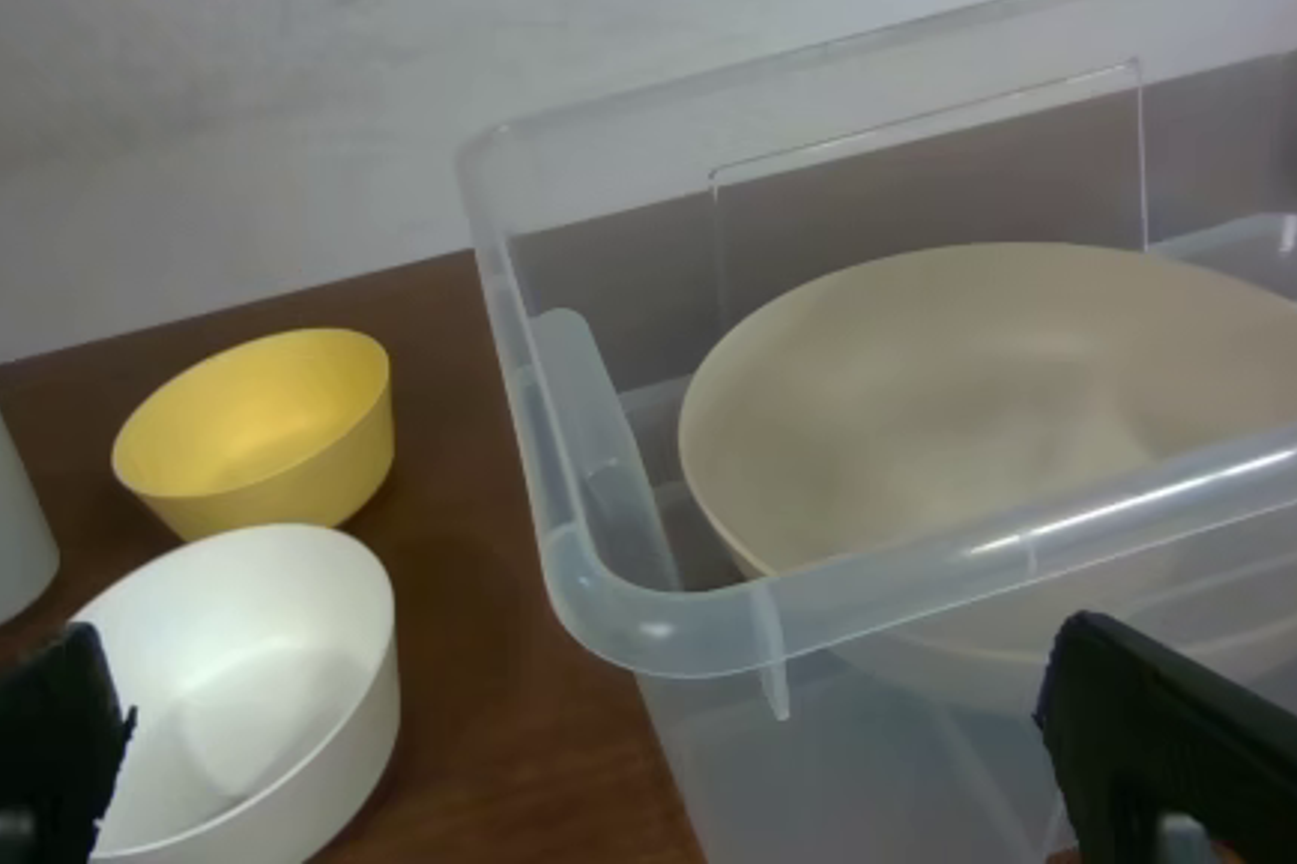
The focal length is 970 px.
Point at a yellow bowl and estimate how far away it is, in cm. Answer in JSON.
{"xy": [261, 440], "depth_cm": 44.6}
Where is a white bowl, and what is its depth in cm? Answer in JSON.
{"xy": [246, 626], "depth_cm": 33.9}
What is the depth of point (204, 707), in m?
0.330
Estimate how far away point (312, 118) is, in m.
0.589
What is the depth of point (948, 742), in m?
0.200
